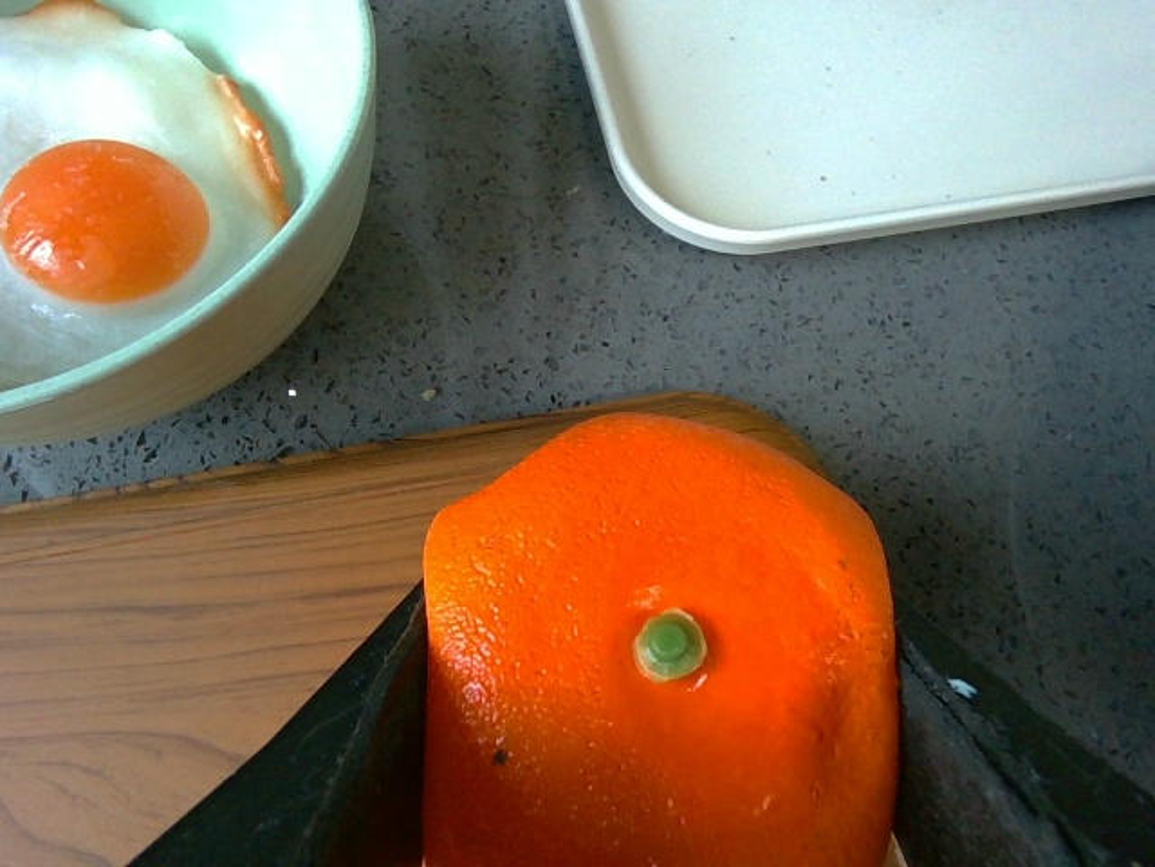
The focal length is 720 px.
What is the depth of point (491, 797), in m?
0.07
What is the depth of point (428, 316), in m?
0.17
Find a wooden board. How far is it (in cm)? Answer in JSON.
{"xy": [177, 613], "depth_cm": 13.2}
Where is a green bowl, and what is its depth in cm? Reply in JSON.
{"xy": [219, 344], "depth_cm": 11.3}
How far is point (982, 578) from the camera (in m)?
0.15
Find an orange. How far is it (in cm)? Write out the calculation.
Location: (571, 757)
Opposite edges: (430, 640), (894, 640)
Size in pixels = 894 - 430 = 464 px
True size ≈ 5.1 cm
Distance = focal length · true size / size in pixels = 720 · 5.1 / 464 = 7.9 cm
